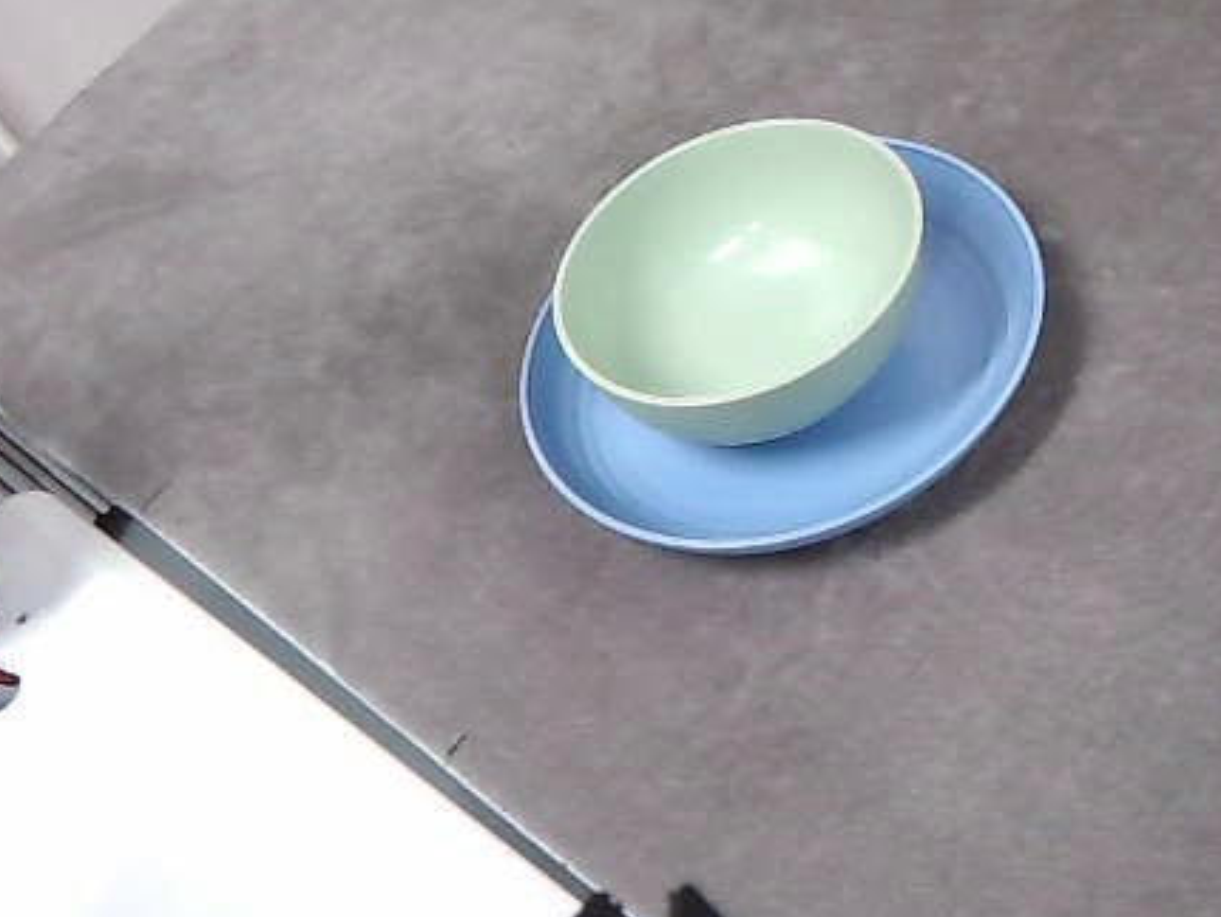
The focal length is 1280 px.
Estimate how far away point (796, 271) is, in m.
0.503
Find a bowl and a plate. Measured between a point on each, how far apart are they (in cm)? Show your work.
Bowl: pixel (734, 290), depth ≈ 51.4 cm
Plate: pixel (807, 486), depth ≈ 46.3 cm
Offset in the image plane ≈ 8.7 cm
Depth offset = 51.4 - 46.3 = 5.1 cm
Total distance = sqrt(offset in the image plane^2 + depth offset^2) = sqrt(8.7^2 + 5.1^2) = 10.1 cm
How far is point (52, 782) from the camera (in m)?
0.515
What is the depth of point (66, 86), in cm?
137.7
